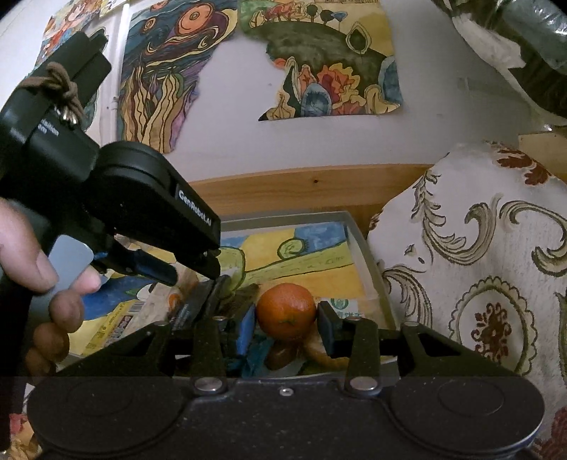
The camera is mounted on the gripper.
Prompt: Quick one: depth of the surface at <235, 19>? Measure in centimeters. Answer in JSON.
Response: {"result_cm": 34.0}

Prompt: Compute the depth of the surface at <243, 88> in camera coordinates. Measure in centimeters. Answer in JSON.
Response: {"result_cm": 37.8}

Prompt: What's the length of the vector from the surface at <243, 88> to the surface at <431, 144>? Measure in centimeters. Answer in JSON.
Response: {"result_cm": 32.3}

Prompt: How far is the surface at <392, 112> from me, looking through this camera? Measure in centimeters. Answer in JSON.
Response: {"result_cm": 36.7}

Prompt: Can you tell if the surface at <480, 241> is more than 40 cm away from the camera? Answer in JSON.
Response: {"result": false}

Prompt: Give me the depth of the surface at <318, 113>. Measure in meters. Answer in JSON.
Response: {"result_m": 0.380}

